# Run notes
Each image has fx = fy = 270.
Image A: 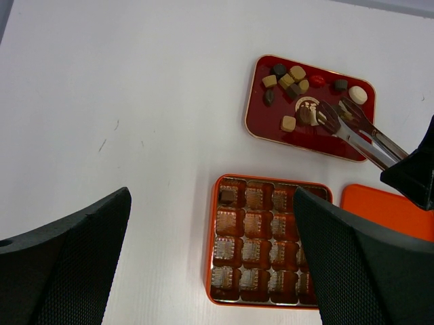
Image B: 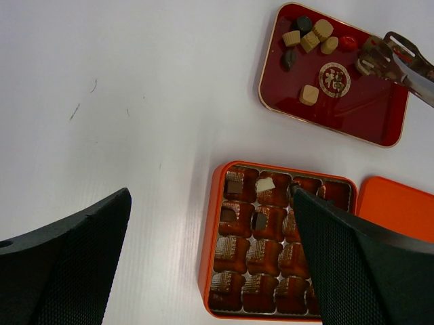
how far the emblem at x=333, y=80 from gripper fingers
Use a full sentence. From the end effector fingertips to the emblem at x=333, y=80 it is 13.8 in.
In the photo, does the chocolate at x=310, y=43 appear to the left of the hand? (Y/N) N
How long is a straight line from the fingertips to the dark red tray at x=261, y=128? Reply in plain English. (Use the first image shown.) Distance from the fingertips to the dark red tray at x=261, y=128: 13.6 in.
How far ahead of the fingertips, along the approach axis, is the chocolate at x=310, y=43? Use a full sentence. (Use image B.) Measured along the approach axis, the fingertips are short of the chocolate at x=310, y=43 by 12.1 in.
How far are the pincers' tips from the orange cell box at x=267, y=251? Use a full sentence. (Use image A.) The orange cell box at x=267, y=251 lies roughly 12.1 in from the fingertips.
